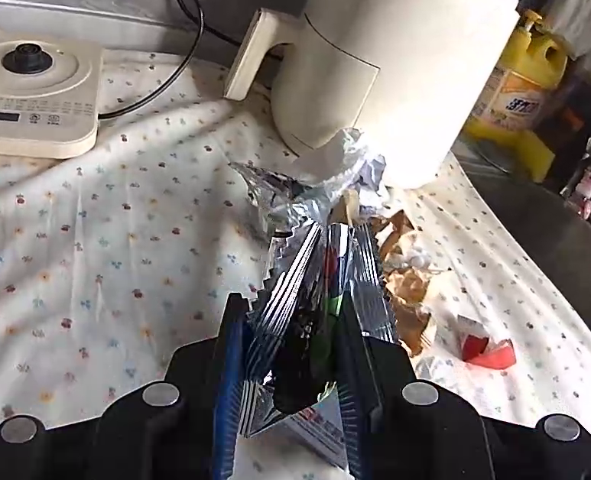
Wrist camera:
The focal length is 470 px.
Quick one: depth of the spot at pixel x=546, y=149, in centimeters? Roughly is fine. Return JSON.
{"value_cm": 72}
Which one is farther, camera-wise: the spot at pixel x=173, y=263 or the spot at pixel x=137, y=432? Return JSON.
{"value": "spot at pixel x=173, y=263"}
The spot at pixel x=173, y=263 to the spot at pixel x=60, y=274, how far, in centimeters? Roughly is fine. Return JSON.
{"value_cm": 9}
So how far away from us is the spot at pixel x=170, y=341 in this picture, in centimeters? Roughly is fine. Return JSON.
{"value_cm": 29}
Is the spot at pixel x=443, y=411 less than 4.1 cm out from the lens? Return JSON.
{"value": false}
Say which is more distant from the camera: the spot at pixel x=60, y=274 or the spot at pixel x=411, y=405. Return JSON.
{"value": "spot at pixel x=60, y=274"}
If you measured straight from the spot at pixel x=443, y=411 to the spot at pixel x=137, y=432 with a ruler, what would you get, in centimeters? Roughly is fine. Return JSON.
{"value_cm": 5}
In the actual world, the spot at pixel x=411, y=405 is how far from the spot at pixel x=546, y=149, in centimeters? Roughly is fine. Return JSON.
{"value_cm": 79}
